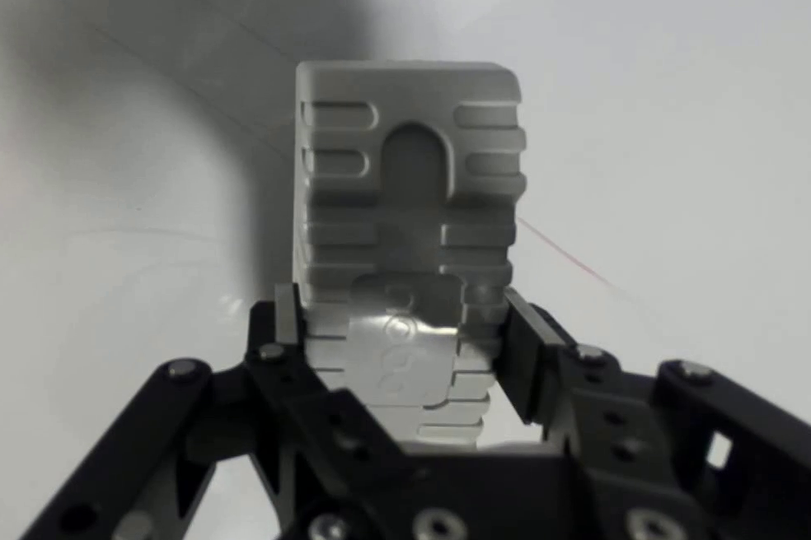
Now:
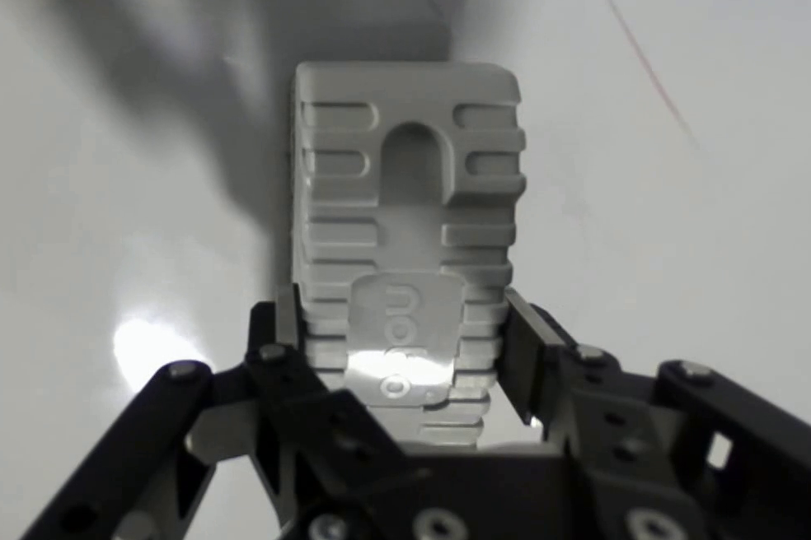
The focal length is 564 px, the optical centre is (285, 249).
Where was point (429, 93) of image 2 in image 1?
moved
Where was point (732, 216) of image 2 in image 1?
[669, 339]
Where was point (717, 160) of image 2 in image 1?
[632, 298]
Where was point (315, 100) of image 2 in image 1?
moved
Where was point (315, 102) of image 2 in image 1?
moved
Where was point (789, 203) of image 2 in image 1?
[717, 322]
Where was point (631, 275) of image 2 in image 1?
hidden
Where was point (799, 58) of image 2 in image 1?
[661, 217]
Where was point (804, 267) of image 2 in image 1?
[766, 375]
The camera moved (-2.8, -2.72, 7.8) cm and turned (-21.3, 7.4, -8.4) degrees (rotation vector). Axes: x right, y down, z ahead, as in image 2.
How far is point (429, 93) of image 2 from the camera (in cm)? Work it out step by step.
In image 1: it moved, so can't triangulate
Estimated depth ≈ 13.9 cm
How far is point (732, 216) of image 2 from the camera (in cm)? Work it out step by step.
In image 1: (669, 339)
Lens distortion: small
With the camera's turn undone = (669, 339) rotated by (21.3, -7.4, 8.4) degrees = (568, 175)
Parallax in x = 568 - 732 = -164 px
Pixels from centre = 568 - 285 = 283 px
Depth = (focal length · move right - pixels from centre · move ahead) / parallax = (564 · (-2.8) - 283 · 7.8) / (-164) = (-1579.2 - 2207.4) / (-164) = -3786.6 / (-164) = 23.1 cm
